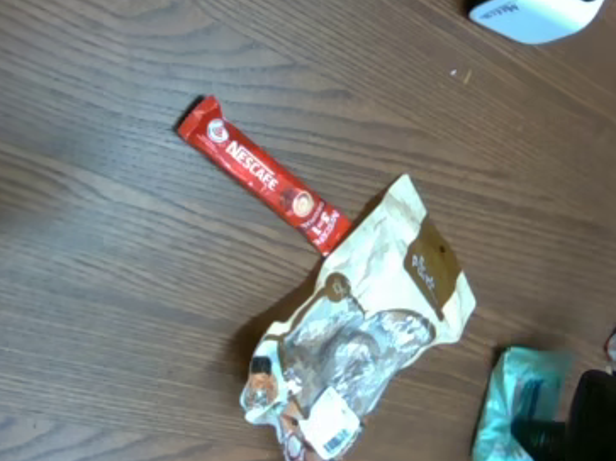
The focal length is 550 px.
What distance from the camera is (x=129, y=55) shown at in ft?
1.096

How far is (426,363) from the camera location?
508 millimetres

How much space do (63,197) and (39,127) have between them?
0.145ft

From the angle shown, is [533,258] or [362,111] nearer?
[362,111]

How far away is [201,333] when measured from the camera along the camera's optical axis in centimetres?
39.1

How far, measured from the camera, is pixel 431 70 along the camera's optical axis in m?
0.455

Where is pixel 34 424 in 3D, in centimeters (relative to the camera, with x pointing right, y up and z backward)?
(-17.5, -12.4, -34.5)

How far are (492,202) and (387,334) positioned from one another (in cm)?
16.6

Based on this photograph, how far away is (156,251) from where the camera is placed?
1.197 ft

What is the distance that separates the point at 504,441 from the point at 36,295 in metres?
0.451

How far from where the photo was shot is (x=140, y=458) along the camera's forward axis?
385 millimetres

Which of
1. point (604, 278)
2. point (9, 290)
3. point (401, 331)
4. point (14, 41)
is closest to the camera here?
point (14, 41)

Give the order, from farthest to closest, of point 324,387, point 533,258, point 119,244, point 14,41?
point 533,258, point 324,387, point 119,244, point 14,41

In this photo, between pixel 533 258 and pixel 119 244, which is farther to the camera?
pixel 533 258

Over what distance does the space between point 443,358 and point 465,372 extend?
34 mm

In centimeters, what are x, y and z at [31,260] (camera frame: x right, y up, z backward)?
(-16.9, -1.8, -32.6)

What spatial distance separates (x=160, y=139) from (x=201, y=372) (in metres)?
0.168

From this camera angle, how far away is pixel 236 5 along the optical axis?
0.363 meters

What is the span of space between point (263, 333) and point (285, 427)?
71 millimetres

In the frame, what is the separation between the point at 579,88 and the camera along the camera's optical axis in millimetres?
550

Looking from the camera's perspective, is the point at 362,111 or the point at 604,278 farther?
the point at 604,278

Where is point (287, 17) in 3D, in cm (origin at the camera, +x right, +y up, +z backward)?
(-1.5, 15.1, -38.3)

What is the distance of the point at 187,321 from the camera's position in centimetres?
38.5
